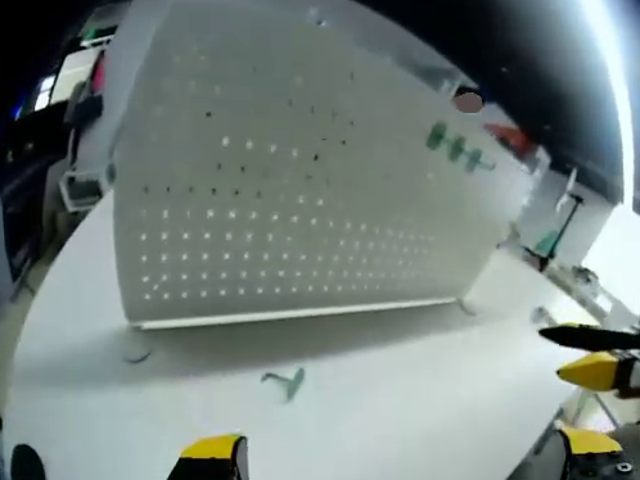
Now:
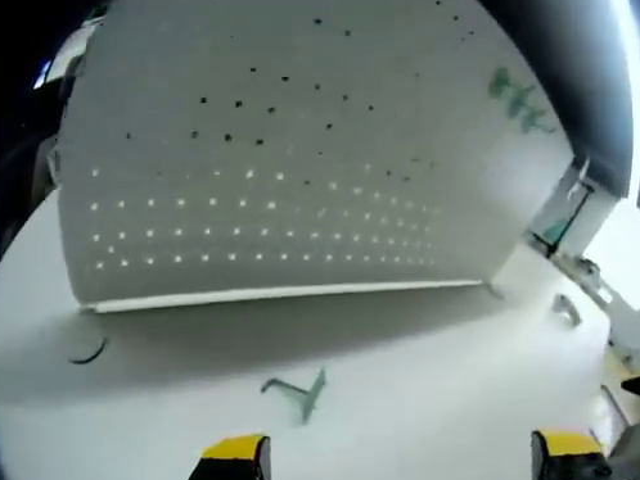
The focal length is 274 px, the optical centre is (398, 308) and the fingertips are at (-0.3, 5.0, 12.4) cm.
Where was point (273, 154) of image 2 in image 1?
[269, 200]
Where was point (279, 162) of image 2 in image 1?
[274, 206]
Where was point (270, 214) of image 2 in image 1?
[270, 243]
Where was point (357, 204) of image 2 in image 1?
[335, 235]
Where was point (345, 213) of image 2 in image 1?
[326, 242]
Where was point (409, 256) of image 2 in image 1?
[383, 278]
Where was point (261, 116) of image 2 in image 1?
[259, 174]
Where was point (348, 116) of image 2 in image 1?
[321, 171]
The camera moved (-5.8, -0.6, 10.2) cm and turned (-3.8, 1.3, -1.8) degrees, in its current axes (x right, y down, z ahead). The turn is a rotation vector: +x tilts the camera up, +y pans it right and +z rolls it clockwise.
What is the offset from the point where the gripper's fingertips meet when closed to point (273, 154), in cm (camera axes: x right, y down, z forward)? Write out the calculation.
Same point in image 1: (269, 200)
Lens distortion: too large to triangulate
Depth ≈ 16.6 cm
Right of the camera ≈ -9.4 cm
Down from the camera ≈ -11.6 cm
From the fingertips = (right, down, depth) - fingertips = (-9.4, -11.6, 16.6) - (-0.3, 5.0, 12.4) = (-9.1, -16.6, 4.2) cm
Between the fingers? no
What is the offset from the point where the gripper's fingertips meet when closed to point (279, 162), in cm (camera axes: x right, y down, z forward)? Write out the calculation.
Same point in image 1: (274, 206)
Lens distortion: too large to triangulate
Depth ≈ 17.4 cm
Right of the camera ≈ -9.1 cm
Down from the camera ≈ -11.3 cm
From the fingertips = (right, down, depth) - fingertips = (-9.1, -11.3, 17.4) - (-0.3, 5.0, 12.4) = (-8.8, -16.3, 5.0) cm
Between the fingers? no
